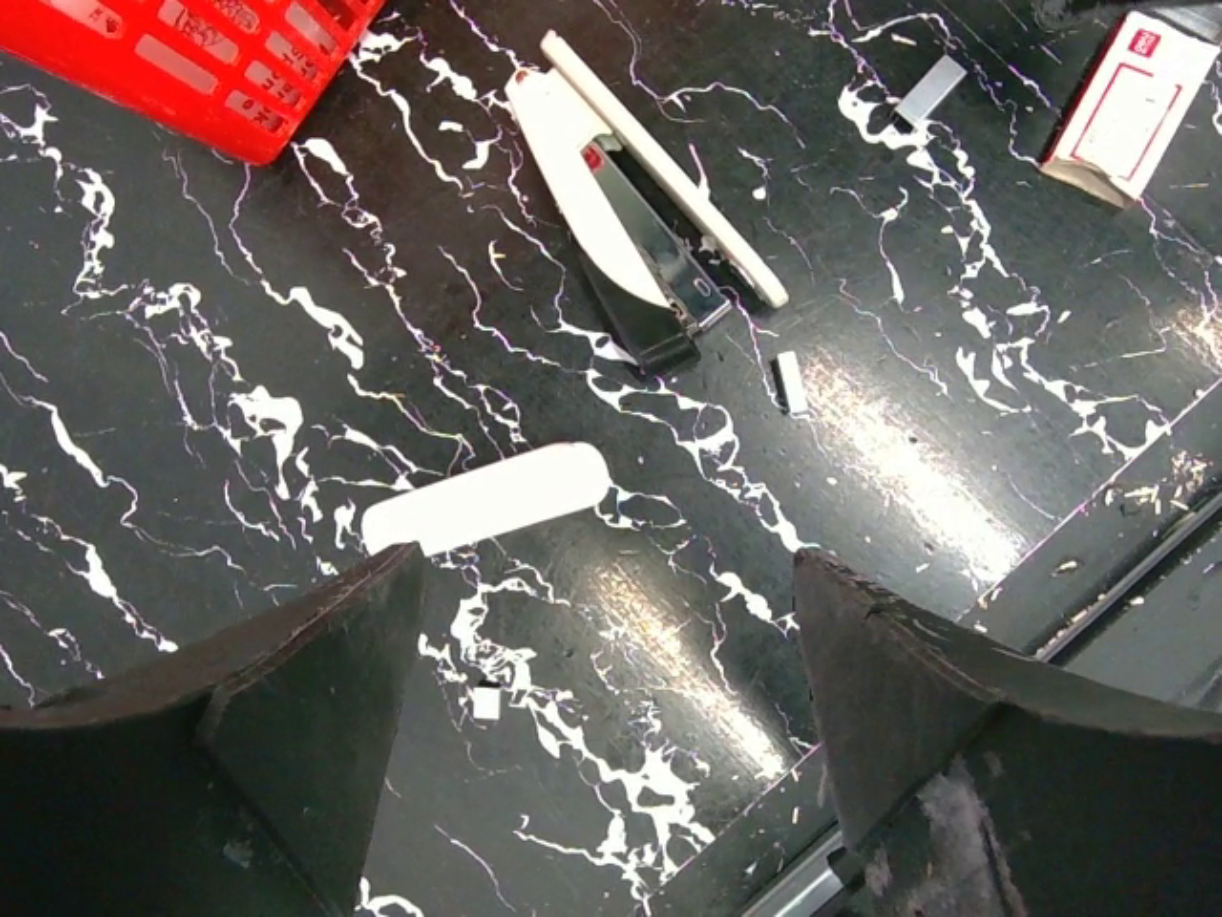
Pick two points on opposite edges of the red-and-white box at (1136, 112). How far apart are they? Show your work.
Physical span: about 4.0 cm
Edges: (1086, 85), (1174, 132)
Span in pixels = sqrt((1174 - 1086)^2 + (132 - 85)^2) = 100 px
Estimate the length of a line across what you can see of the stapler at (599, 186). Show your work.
Physical span: about 13.9 cm
Edges: (512, 77), (710, 325)
Span in pixels = sqrt((710 - 512)^2 + (325 - 77)^2) = 317 px
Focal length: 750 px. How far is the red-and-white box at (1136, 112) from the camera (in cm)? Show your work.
Distance = focal length * physical span / span in pixels = 750 * 4.0 / 100 = 30.0 cm
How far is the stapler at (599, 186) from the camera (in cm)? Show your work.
Distance = focal length * physical span / span in pixels = 750 * 13.9 / 317 = 32.9 cm
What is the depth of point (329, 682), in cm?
9.9
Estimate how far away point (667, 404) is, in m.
0.340
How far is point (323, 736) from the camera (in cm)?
9.8
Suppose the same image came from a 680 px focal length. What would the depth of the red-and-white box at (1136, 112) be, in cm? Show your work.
Distance = focal length * physical span / span in pixels = 680 * 4.0 / 100 = 27.2 cm
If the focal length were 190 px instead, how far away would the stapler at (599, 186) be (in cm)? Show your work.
Distance = focal length * physical span / span in pixels = 190 * 13.9 / 317 = 8.3 cm
